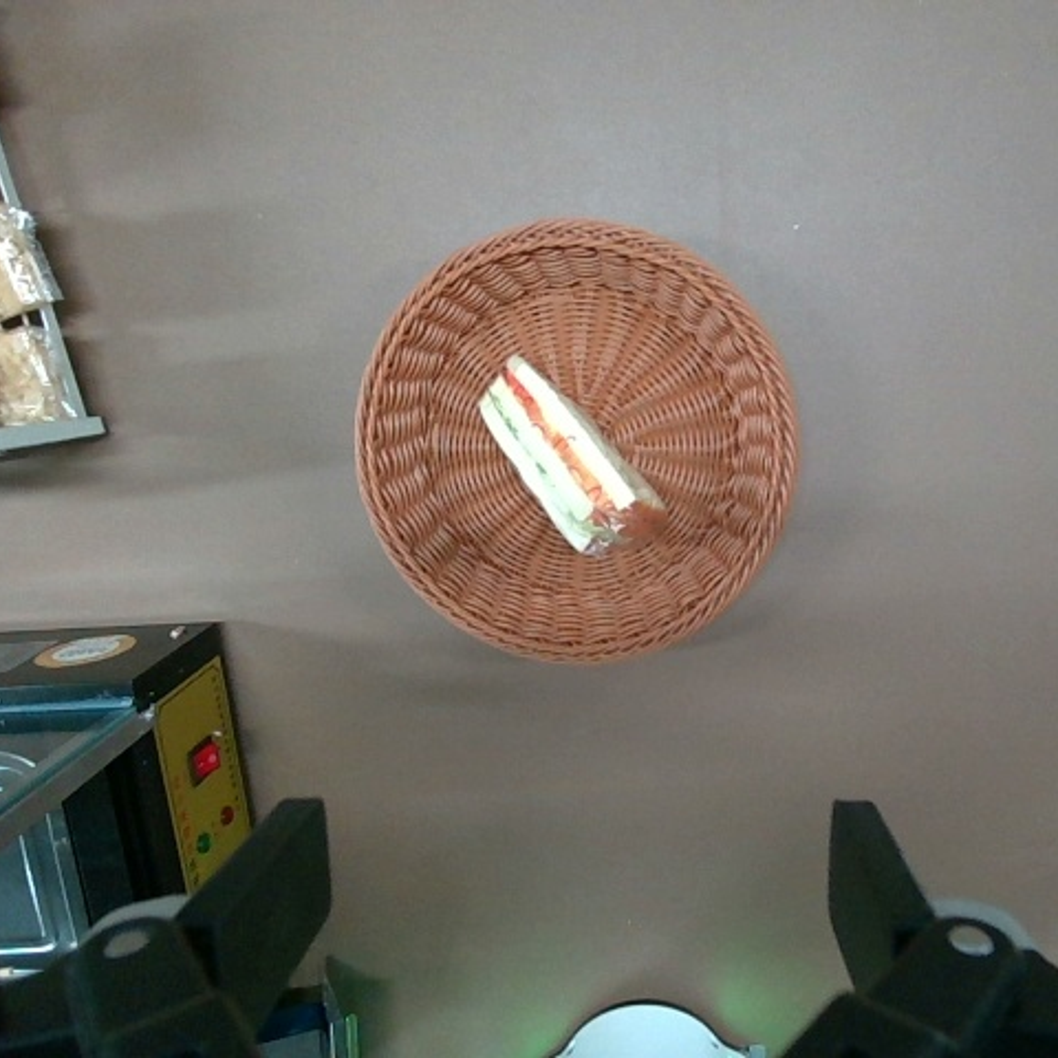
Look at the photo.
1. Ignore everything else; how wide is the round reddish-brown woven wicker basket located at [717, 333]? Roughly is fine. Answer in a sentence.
The round reddish-brown woven wicker basket located at [717, 333] is approximately 29 cm in width.
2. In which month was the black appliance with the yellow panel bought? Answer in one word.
Unknown
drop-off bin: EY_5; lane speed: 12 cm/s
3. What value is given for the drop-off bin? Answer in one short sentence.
The drop-off bin is EY_5.
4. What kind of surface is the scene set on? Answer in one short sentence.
Things are on a plain, smooth, grey-brown surface.
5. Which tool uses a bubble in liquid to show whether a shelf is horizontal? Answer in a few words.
A spirit level
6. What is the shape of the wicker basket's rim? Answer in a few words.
Round, like a circle
